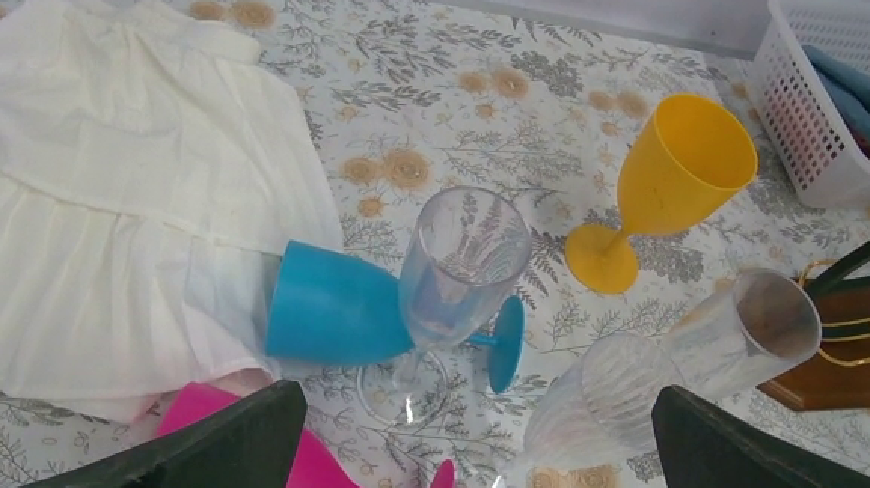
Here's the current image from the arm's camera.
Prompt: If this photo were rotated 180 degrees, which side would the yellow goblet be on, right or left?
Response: Left

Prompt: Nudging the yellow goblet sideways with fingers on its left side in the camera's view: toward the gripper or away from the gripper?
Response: Away from the gripper

